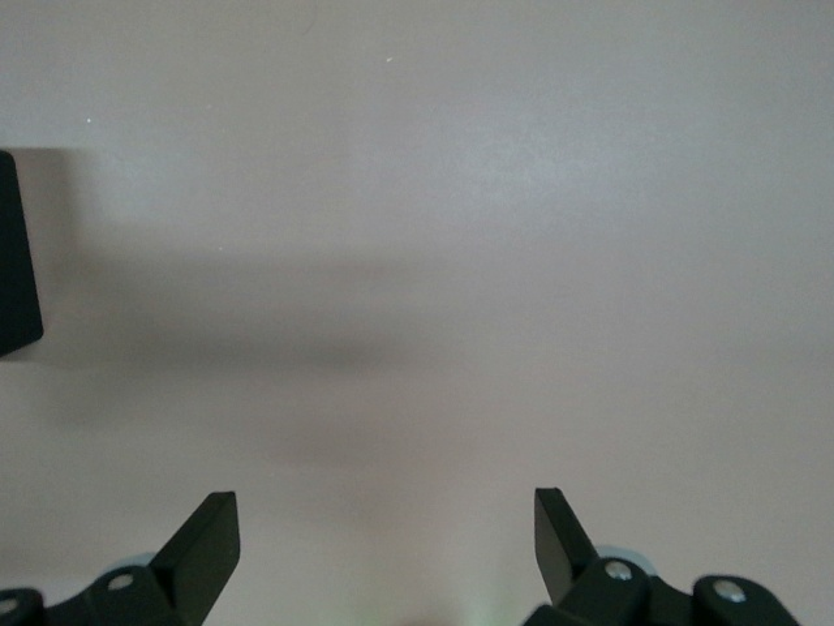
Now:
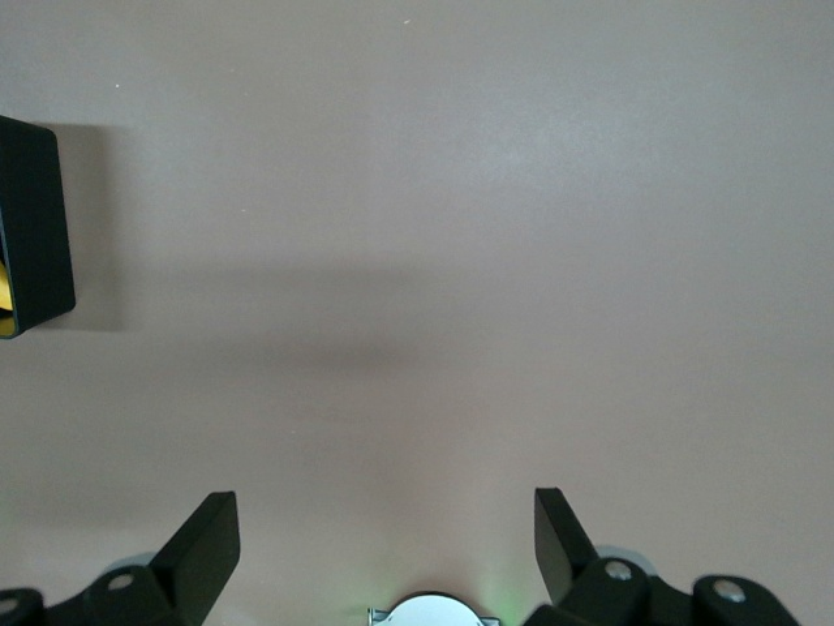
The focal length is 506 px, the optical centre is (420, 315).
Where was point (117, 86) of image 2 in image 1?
[81, 108]
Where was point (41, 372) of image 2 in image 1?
[5, 404]
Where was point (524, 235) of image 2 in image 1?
[508, 261]
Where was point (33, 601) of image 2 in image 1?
on the gripper
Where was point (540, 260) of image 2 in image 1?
[524, 286]
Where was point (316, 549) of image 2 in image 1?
[298, 580]
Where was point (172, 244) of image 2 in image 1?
[143, 271]
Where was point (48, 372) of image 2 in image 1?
[14, 404]
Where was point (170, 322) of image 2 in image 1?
[142, 352]
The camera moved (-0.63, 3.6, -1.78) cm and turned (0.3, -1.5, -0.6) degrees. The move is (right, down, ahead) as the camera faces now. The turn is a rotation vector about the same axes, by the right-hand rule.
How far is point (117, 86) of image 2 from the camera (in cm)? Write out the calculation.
In image 1: (81, 108)
Lens distortion: small
Corrected for the turn = (81, 108) rotated by (-0.3, 1.5, 0.6) degrees = (103, 111)
Shift in y = 111 - 86 = 25 px
Pixels from centre = 111 - 315 = -204 px
Depth = (focal length · move down - pixels from centre · move ahead) / shift = (506 · 3.6 - (-204) · (-1.78)) / 25 = (1821.6 - 363.12) / 25 = 1458.48 / 25 = 58.3 cm
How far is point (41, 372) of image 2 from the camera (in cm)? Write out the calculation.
In image 1: (5, 404)
Lens distortion: small
Corrected for the turn = (5, 404) rotated by (-0.3, 1.5, 0.6) degrees = (25, 401)
Shift in y = 401 - 372 = 29 px
Pixels from centre = 401 - 315 = 86 px
Depth = (focal length · move down - pixels from centre · move ahead) / shift = (506 · 3.6 - 86 · (-1.78)) / 29 = (1821.6 - (-153.08)) / 29 = 1974.68 / 29 = 68.1 cm
